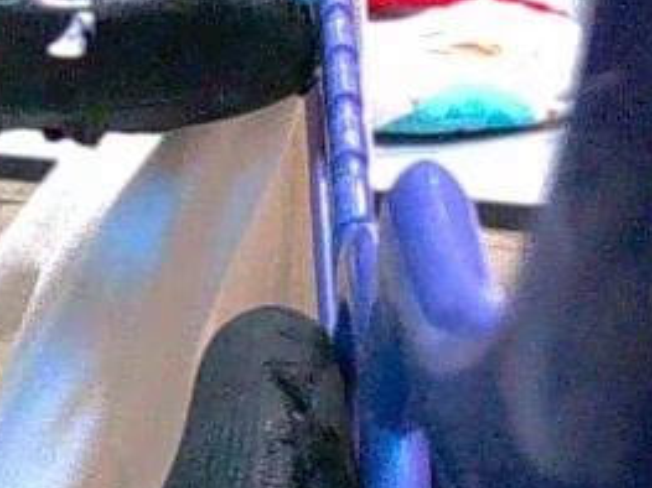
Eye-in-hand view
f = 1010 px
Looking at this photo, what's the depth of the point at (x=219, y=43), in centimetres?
14.8cm or so.
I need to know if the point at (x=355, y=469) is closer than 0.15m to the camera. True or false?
true
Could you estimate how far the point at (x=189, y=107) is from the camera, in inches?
Close to 6.0in.
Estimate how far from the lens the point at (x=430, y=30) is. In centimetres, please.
Maybe 66.1cm.
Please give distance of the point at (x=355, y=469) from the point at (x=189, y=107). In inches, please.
3.6in or so.
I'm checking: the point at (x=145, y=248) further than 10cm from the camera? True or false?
true
